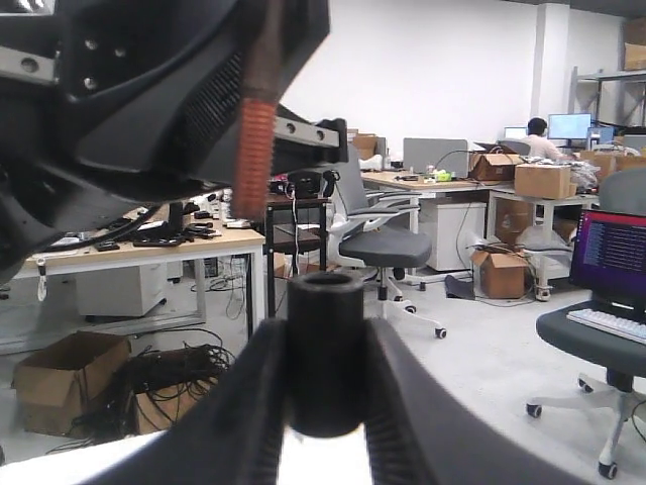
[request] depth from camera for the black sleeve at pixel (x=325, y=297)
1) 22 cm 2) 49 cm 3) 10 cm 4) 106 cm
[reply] 3) 10 cm
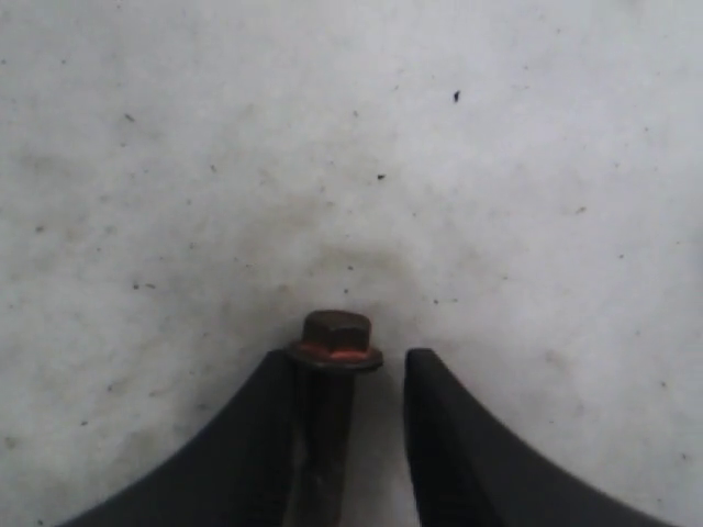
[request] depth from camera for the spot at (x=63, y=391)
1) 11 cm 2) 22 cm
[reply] 1) 11 cm
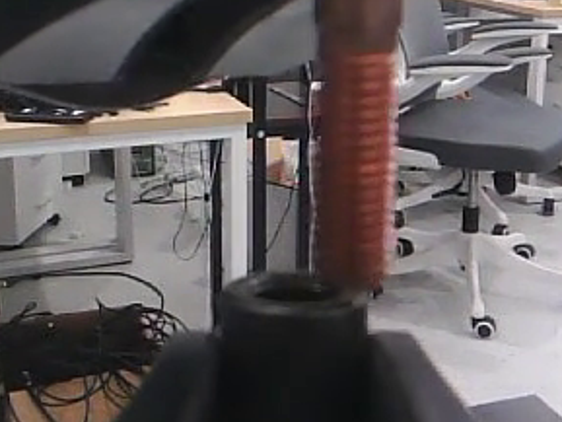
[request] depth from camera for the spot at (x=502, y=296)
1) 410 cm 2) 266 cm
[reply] 2) 266 cm
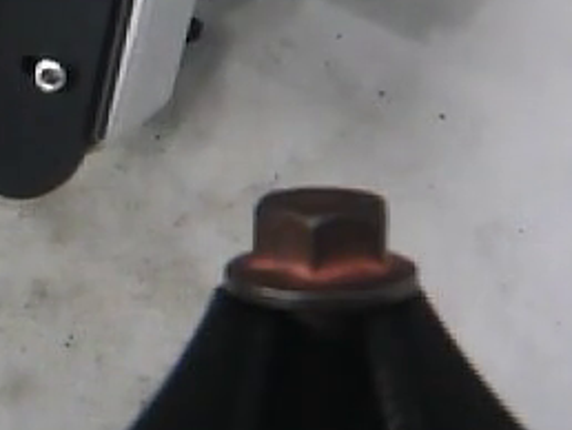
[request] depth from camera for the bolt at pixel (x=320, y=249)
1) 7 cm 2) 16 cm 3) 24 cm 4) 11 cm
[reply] 4) 11 cm
